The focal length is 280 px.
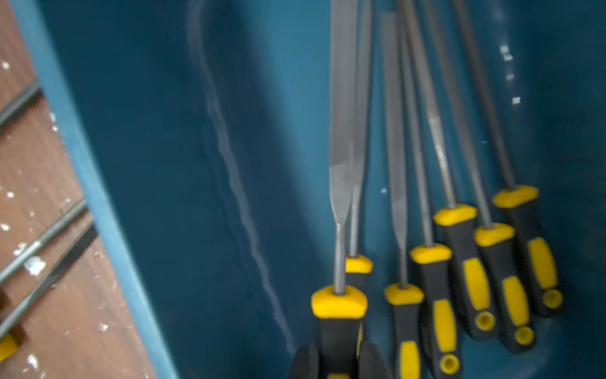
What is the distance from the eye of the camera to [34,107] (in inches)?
5.25

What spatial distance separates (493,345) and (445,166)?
0.089 m

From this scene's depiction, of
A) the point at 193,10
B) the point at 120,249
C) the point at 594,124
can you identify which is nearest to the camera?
the point at 120,249

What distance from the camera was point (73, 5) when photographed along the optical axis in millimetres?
73

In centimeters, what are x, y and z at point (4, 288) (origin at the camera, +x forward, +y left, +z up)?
(13.7, 13.7, -4.3)

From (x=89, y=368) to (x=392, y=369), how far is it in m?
0.147

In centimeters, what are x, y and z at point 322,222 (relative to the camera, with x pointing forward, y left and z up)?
(13.4, -1.0, -1.5)

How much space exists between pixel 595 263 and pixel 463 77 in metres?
0.090

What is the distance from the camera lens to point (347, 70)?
128mm

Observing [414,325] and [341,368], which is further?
[414,325]

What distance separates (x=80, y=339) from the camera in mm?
138

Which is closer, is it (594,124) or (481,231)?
(594,124)

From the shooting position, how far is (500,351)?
0.136 metres

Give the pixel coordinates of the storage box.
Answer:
[171,168]

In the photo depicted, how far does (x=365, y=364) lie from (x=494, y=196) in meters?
0.099

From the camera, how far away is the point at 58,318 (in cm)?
13.8

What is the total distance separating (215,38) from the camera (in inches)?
5.00

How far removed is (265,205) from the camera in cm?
13.3
